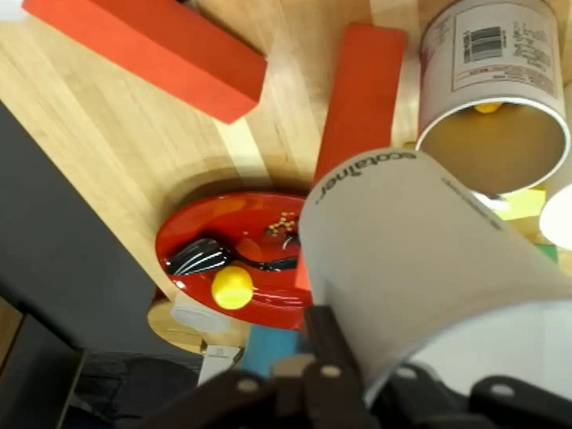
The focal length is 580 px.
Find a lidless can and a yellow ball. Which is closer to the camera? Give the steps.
Lidless can: pixel (489, 63), depth ≈ 29.1 cm
Yellow ball: pixel (232, 288), depth ≈ 60.8 cm
Comparison: 29.1 < 60.8
Closer: lidless can
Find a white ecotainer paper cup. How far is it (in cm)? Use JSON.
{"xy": [429, 259], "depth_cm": 13.8}
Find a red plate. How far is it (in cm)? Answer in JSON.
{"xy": [200, 216], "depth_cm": 53.2}
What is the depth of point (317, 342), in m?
0.147
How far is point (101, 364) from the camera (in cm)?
391.2
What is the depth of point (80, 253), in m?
2.592
